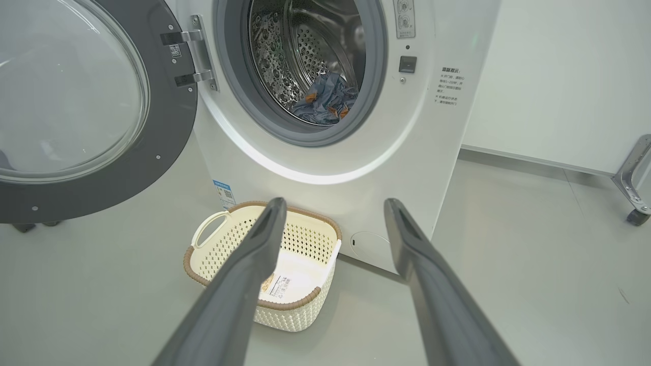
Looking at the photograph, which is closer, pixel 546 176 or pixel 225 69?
pixel 225 69

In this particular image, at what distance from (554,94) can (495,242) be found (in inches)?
20.38

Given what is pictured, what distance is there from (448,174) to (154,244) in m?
0.751

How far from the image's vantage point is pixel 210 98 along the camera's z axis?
0.532 metres

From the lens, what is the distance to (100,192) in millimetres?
430

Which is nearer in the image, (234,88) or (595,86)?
(234,88)

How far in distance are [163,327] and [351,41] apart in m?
0.818

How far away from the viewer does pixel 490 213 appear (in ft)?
2.446

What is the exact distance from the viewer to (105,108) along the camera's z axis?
38.5 centimetres

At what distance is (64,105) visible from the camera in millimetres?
348

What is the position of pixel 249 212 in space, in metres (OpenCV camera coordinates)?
(-0.181, 0.074, 0.607)

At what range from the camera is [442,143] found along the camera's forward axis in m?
0.354

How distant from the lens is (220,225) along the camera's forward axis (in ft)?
1.838

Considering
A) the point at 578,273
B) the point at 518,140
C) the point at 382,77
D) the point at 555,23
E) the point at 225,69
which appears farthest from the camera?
the point at 518,140

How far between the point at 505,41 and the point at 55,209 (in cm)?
114.2

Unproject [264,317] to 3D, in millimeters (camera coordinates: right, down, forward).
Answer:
(-106, 241, 443)

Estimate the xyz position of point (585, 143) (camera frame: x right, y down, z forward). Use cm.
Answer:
(86.5, -12.9, 78.8)

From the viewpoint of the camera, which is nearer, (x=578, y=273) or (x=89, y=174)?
(x=89, y=174)

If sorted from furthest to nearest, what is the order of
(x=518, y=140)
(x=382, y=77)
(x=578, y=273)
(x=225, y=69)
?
(x=518, y=140) → (x=578, y=273) → (x=225, y=69) → (x=382, y=77)

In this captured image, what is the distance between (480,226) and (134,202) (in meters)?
1.100

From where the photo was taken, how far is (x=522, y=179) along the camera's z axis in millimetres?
883

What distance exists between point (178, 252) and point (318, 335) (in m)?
0.431

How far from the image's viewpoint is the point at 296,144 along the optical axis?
0.502 m
